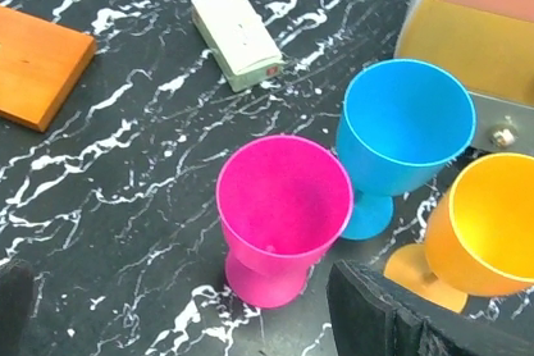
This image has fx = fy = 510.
Measured directly from the gripper's fingertips, is the blue goblet more than 220 mm away? Yes or no?
=> yes
Looking at this image, would you say the small white box seen at <233, 31> sits within 700 mm of the gripper's fingertips in a direct line? Yes or no?
=> yes
